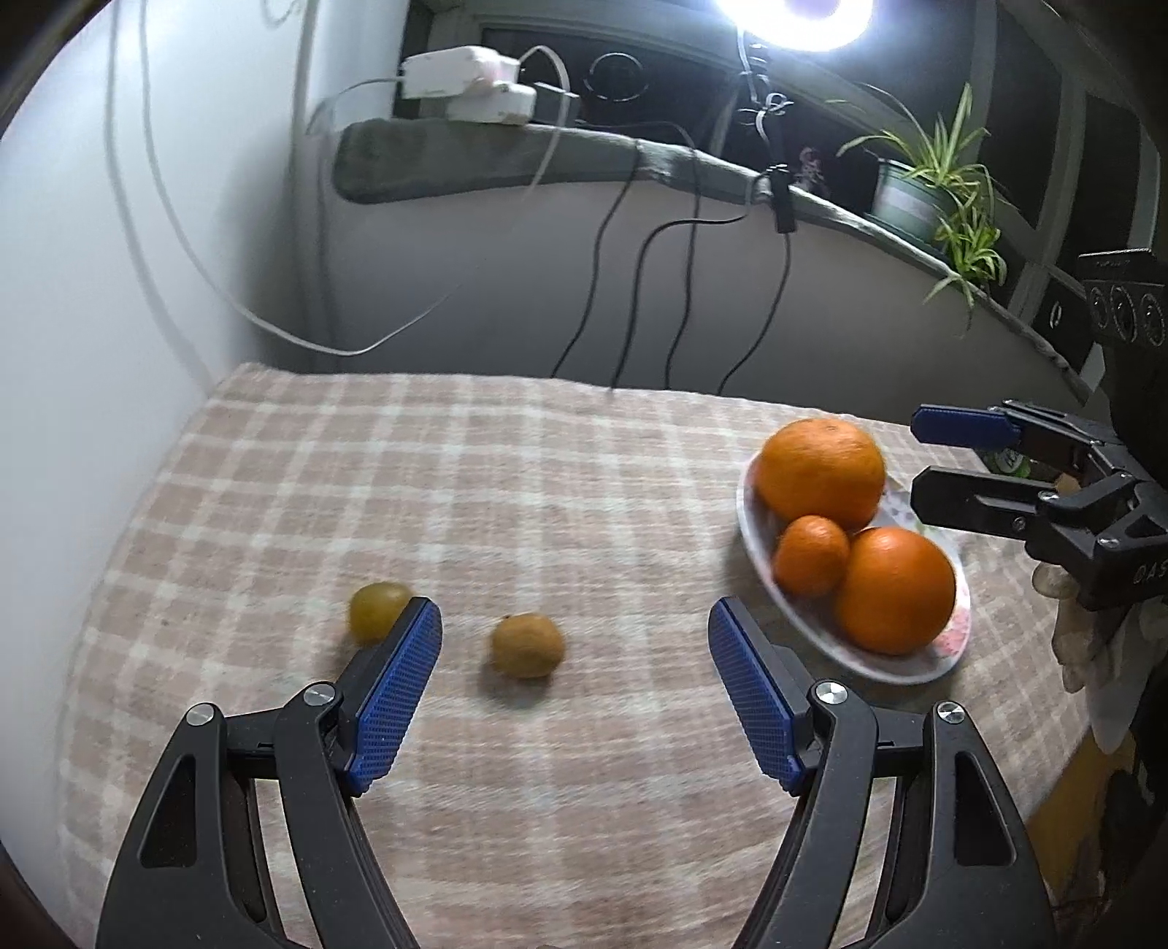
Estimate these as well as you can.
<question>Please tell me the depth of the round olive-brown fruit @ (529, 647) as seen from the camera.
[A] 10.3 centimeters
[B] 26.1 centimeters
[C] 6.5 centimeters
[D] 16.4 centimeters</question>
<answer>[D] 16.4 centimeters</answer>
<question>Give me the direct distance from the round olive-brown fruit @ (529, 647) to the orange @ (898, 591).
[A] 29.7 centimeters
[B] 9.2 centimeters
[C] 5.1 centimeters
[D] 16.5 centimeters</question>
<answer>[D] 16.5 centimeters</answer>
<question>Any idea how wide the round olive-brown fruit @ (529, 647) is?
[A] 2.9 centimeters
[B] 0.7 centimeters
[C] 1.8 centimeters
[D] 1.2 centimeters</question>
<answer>[A] 2.9 centimeters</answer>
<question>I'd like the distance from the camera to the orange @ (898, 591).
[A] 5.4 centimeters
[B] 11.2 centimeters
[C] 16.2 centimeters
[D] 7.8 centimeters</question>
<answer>[C] 16.2 centimeters</answer>
